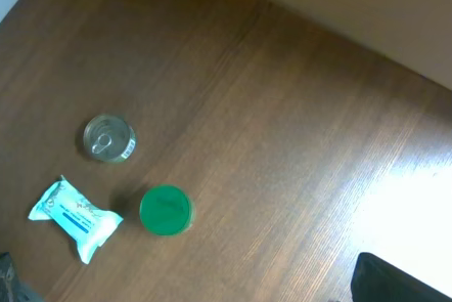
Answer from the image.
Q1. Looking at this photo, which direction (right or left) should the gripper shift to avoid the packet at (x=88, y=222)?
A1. right

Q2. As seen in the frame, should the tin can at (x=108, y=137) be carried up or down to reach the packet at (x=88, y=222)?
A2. down

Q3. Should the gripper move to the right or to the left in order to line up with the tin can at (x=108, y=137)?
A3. left

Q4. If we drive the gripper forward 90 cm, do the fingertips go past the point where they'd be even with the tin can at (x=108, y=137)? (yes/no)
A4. yes

